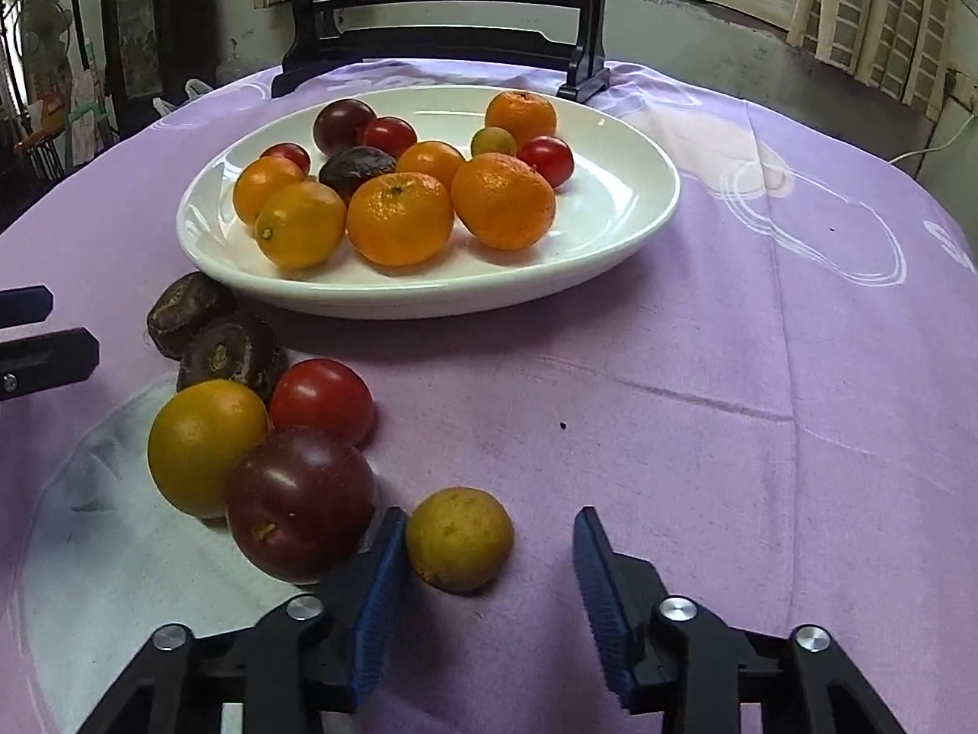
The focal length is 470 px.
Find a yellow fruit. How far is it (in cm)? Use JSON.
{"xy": [459, 537], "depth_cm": 10.1}
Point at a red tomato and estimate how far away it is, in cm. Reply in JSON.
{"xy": [320, 393], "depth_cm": 12.6}
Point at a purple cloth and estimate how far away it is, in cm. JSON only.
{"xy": [797, 406], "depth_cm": 15.5}
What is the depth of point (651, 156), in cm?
22.0
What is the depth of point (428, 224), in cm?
16.8
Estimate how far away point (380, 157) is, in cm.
20.6
